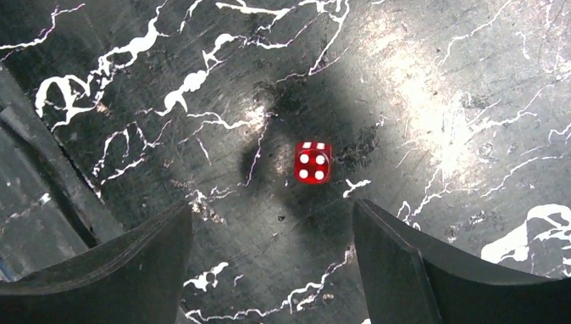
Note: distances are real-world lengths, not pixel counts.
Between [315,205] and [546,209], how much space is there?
4.53 inches

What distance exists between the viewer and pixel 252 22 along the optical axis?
0.182 meters

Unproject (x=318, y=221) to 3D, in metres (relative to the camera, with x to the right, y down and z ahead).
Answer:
(0.018, 0.033, 0.202)

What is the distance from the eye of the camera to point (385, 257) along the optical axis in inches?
4.06

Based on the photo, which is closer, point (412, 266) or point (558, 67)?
point (412, 266)

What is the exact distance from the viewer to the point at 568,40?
0.166m

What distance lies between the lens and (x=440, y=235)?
0.195 m

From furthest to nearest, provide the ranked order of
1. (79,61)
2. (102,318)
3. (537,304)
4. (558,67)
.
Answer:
(79,61) → (558,67) → (102,318) → (537,304)

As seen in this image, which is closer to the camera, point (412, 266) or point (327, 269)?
point (412, 266)

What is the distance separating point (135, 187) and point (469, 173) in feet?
0.596

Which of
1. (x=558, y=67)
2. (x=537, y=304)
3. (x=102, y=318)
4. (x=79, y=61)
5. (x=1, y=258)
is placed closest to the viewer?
(x=537, y=304)

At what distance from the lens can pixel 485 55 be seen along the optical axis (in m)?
0.172

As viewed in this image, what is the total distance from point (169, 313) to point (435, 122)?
0.146 m

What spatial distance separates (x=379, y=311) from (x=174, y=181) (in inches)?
5.39

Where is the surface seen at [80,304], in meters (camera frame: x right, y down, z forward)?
(-0.035, 0.024, 0.062)

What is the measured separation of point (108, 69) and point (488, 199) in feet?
0.694

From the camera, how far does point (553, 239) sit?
18.8 centimetres

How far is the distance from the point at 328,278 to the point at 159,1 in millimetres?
174

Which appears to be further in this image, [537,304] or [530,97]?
[530,97]

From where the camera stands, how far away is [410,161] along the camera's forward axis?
0.188m

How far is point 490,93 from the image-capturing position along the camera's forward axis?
6.92 inches

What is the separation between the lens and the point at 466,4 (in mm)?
168

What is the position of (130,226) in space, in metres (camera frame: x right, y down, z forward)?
(-0.093, 0.038, 0.218)
